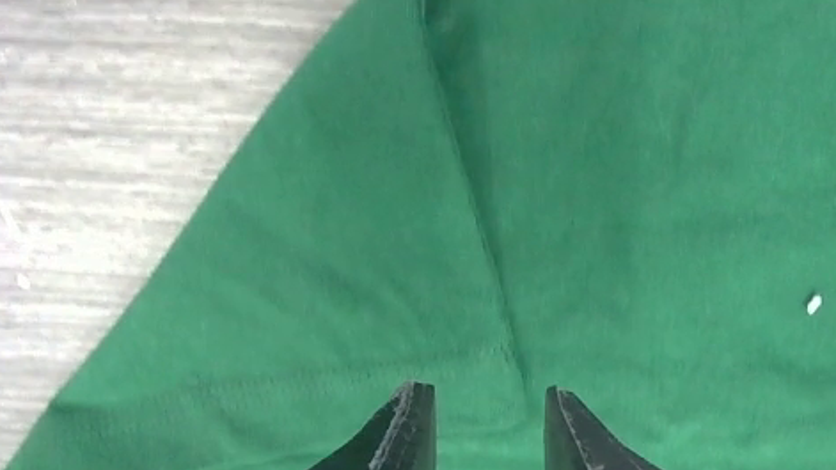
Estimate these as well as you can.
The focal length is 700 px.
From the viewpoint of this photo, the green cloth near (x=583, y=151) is 17.9 cm away.
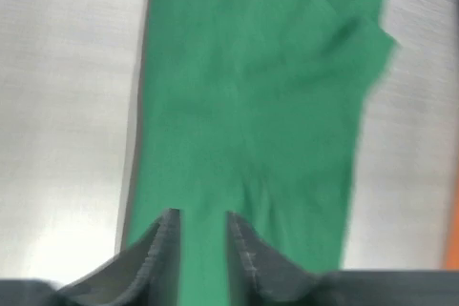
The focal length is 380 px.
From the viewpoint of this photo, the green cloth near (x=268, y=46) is 32.3 cm away.
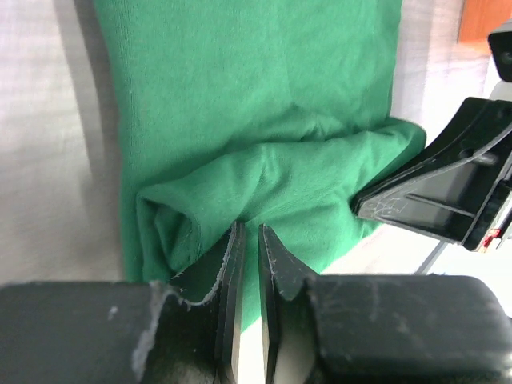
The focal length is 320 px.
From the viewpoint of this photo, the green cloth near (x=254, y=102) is 15.9 cm away.
